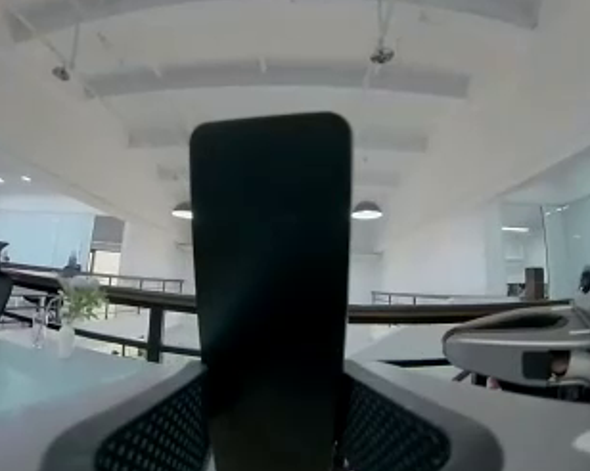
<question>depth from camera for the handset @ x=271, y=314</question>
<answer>Approx. 0.10 m.</answer>
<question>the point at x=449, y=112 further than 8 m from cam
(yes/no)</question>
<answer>No.</answer>
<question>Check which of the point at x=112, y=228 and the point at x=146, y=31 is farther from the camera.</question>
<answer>The point at x=112, y=228.</answer>
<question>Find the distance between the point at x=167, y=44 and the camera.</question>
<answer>Approx. 2.96 m.</answer>
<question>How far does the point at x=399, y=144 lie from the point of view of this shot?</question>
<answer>Approx. 4.98 m.</answer>
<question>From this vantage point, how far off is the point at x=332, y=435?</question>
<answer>Approx. 0.10 m.</answer>
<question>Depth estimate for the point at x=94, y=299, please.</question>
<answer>Approx. 0.95 m.</answer>
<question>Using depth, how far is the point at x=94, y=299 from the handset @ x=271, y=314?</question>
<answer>Approx. 1.16 m.</answer>
